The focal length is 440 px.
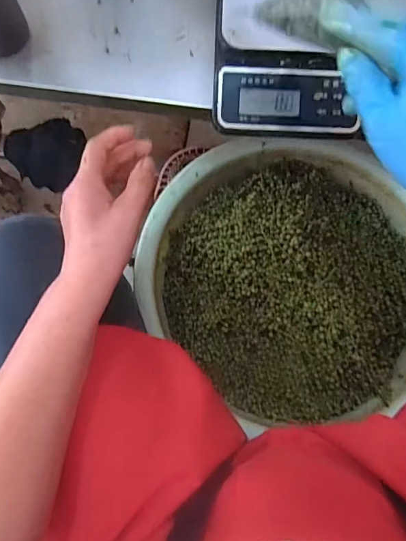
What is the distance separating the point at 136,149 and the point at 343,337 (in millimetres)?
302

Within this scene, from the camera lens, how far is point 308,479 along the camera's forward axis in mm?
402

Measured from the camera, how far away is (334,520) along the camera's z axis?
0.366 m

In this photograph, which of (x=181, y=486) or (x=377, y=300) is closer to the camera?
(x=181, y=486)

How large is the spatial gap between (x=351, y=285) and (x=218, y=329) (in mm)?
168

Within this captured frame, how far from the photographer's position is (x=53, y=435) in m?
0.327

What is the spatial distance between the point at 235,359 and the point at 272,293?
92 mm

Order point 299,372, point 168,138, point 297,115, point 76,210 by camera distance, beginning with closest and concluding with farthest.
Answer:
point 76,210
point 297,115
point 299,372
point 168,138

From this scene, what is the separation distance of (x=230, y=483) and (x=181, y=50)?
0.433 metres

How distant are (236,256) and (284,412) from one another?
188 mm

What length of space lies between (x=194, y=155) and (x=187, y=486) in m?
0.381

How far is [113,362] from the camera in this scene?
398 mm

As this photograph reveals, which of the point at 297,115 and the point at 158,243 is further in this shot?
the point at 158,243

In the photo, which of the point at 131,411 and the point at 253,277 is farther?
the point at 253,277

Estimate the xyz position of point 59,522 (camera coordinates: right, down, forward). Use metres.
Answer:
(-0.110, 0.190, 0.355)

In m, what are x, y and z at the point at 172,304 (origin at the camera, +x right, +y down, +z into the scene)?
(-0.038, 0.042, 0.569)

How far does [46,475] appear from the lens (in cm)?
32.1

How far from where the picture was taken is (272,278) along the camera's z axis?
1.727ft

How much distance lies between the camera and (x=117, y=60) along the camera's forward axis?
0.468 m

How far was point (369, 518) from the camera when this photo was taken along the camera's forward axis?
371mm

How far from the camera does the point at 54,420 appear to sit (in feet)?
1.071

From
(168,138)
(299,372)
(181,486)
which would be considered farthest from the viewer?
(168,138)

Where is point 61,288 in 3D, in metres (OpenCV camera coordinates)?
(-0.106, 0.013, 0.334)
